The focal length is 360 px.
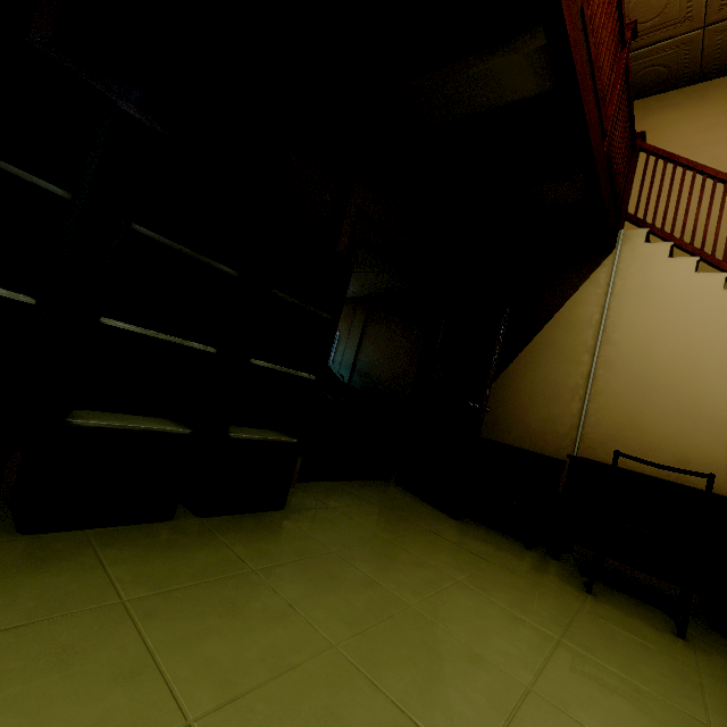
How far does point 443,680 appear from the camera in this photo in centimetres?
120

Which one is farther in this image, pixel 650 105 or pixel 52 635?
pixel 650 105

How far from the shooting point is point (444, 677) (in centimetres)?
122

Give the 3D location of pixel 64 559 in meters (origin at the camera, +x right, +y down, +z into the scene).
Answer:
(-1.08, 0.70, 1.31)

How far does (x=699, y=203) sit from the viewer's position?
10.6 ft

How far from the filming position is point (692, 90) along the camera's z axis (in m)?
4.71

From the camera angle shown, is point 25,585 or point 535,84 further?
point 535,84

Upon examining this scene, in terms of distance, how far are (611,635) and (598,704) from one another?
2.27ft

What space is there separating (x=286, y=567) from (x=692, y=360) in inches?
135

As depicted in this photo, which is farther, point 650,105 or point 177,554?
point 650,105

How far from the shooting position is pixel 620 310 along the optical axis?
3.36 metres

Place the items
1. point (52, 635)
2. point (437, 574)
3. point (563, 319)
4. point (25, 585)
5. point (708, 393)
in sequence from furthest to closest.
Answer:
point (563, 319)
point (708, 393)
point (437, 574)
point (25, 585)
point (52, 635)

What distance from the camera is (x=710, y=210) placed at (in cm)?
318

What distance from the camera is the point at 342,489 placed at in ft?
10.4

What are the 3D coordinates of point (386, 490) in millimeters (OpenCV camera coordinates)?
(227, 1237, 3549)

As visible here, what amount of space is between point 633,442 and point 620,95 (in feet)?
9.26

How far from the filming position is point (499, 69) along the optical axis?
2064 millimetres

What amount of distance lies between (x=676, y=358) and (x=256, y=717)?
3697 millimetres

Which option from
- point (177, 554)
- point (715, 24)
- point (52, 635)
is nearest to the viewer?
point (52, 635)

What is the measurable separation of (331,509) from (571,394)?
249cm

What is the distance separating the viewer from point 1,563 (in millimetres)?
1204

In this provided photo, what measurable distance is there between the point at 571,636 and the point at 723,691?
62cm

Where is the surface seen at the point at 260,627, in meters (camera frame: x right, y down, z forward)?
(-0.35, 0.89, 1.23)
